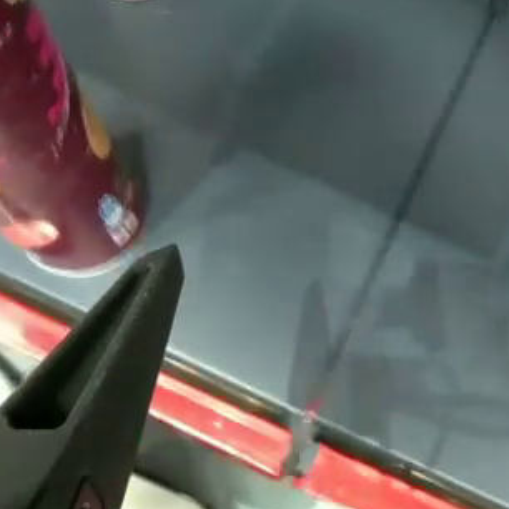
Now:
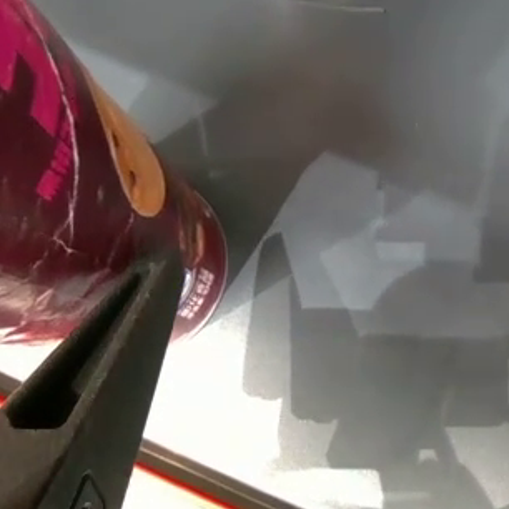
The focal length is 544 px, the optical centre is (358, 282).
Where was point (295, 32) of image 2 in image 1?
[120, 32]
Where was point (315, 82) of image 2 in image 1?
[128, 64]
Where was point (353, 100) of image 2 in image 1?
[153, 77]
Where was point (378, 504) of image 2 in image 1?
hidden
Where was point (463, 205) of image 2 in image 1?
[217, 147]
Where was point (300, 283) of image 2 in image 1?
hidden
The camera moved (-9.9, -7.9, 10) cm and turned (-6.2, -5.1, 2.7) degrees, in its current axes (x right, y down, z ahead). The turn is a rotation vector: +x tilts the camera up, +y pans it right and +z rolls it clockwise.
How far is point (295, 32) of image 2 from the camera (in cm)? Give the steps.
Match in image 1: (120, 32)
Lens distortion: small
With the camera's turn undone = (120, 32) rotated by (6.2, 5.1, -2.7) degrees = (151, -22)
Parallax in x = 151 − 295 = -144 px
Pixels from centre = 151 − 358 = -207 px
Depth = (focal length × move right − pixels from centre × move ahead) / parallax = (544 × (-9.9) − (-207) × 10) / (-144) = (-5385.6 − (-2070)) / (-144) = -3315.6 / (-144) = 23.0 cm
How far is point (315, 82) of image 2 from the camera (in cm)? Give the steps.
Match in image 1: (128, 64)
Lens distortion: small
With the camera's turn undone = (128, 64) rotated by (6.2, 5.1, -2.7) degrees = (162, 12)
Parallax in x = 162 − 315 = -153 px
Pixels from centre = 162 − 358 = -196 px
Depth = (focal length × move right − pixels from centre × move ahead) / parallax = (544 × (-9.9) − (-196) × 10) / (-153) = (-5385.6 − (-1960)) / (-153) = -3425.6 / (-153) = 22.4 cm
